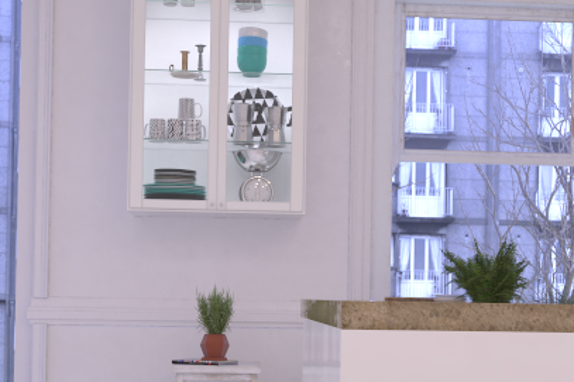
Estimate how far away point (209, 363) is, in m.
5.727
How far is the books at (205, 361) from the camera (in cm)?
573.2
